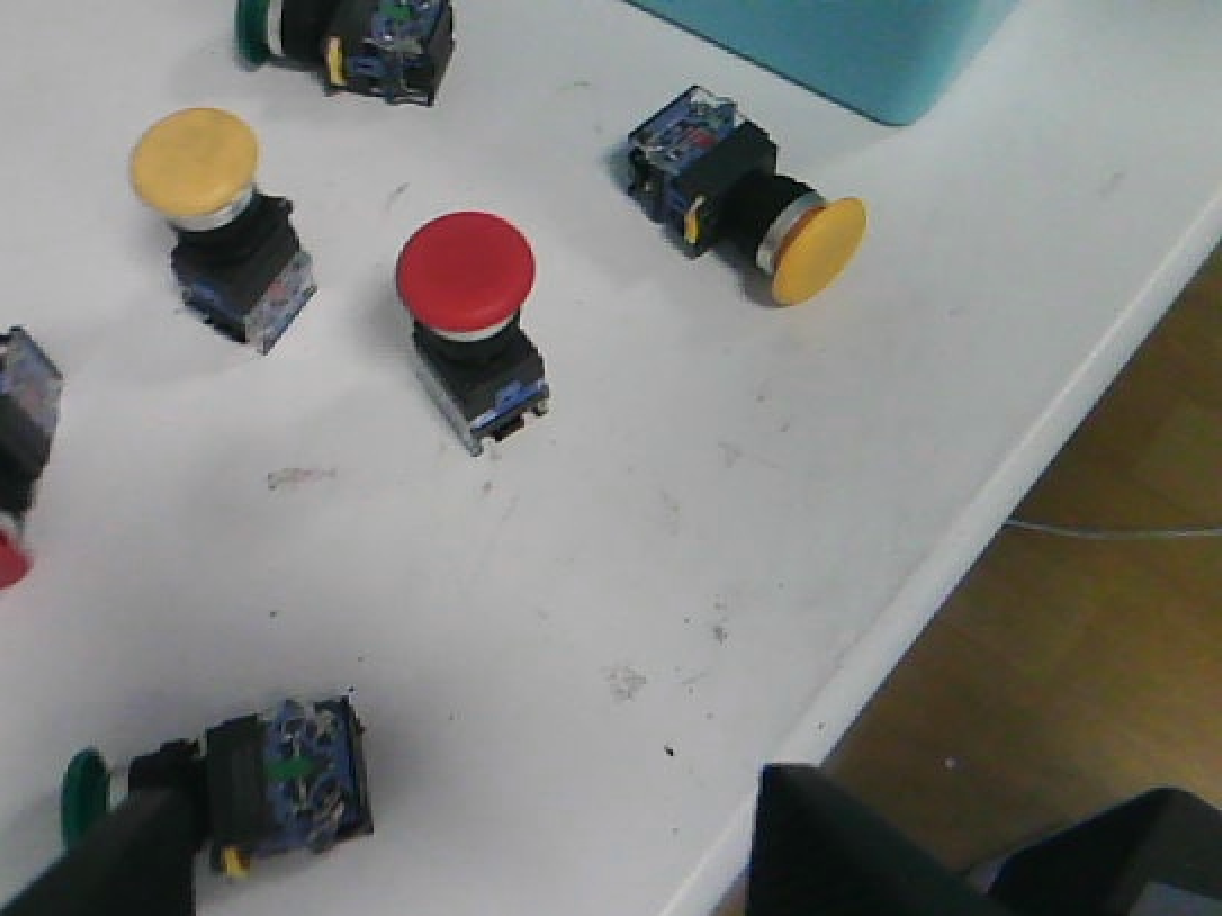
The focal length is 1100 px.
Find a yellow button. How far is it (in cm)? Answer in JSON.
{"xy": [194, 163], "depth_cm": 31.4}
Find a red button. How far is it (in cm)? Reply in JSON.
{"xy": [464, 268], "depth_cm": 29.5}
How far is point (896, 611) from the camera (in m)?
0.319
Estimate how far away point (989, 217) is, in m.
0.372
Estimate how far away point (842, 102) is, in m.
0.394
